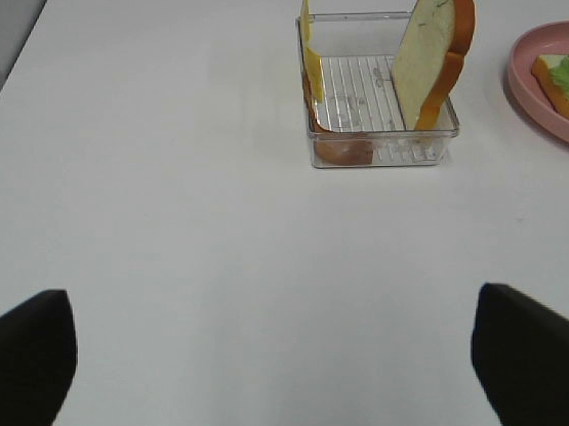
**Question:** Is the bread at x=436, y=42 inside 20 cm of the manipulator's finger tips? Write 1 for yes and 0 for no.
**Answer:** 0

